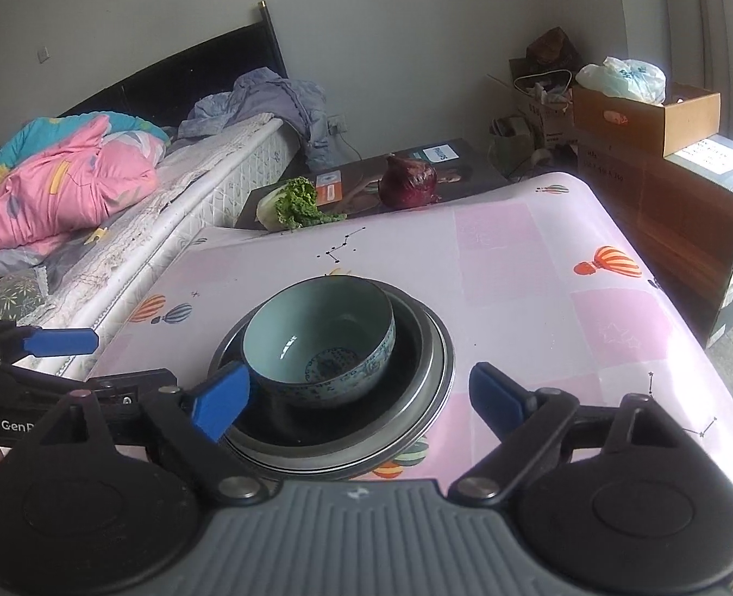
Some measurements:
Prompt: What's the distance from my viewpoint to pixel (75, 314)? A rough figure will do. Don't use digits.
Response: Fifty-one centimetres

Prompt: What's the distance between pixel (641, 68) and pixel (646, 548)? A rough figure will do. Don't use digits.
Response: One hundred eight centimetres

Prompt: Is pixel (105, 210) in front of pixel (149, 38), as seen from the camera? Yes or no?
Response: Yes

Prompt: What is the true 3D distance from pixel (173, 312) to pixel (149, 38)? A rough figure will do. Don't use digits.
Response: One hundred ninety-one centimetres

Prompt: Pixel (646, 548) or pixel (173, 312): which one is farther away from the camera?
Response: Pixel (173, 312)

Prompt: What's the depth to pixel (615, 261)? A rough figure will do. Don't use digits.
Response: Thirty-eight centimetres

